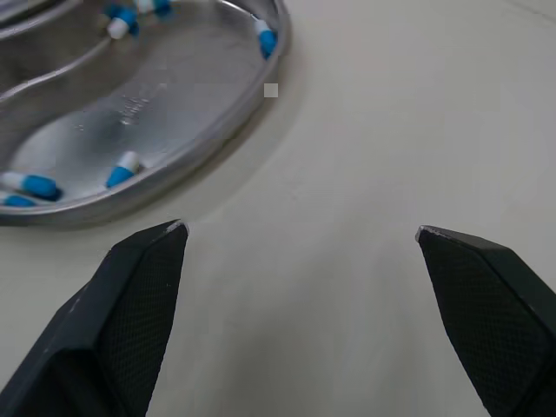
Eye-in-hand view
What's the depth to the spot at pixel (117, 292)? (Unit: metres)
0.060
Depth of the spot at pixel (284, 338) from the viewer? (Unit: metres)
0.115
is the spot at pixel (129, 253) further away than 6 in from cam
No
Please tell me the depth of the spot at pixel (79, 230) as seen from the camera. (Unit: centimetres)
13.9
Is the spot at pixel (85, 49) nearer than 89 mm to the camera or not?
No
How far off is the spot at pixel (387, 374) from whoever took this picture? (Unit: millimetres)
103
